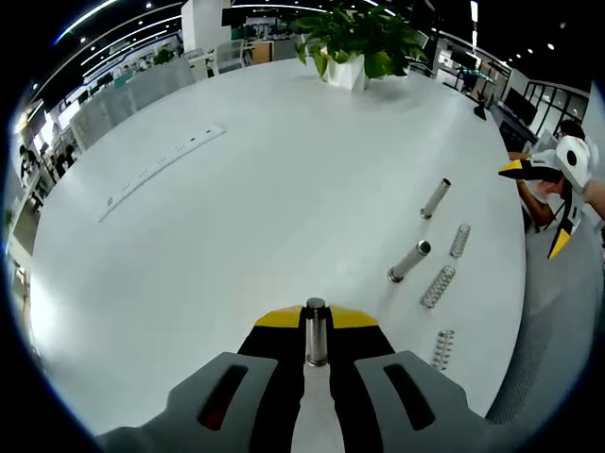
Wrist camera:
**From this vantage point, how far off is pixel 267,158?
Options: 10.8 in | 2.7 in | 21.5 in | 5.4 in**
10.8 in

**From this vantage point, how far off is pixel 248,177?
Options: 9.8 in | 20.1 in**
9.8 in

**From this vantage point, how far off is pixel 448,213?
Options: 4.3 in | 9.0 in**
9.0 in

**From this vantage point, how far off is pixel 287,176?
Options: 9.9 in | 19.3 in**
9.9 in

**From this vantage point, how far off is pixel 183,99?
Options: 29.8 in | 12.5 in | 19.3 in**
19.3 in

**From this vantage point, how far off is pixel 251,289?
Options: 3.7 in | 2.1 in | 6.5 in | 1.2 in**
6.5 in

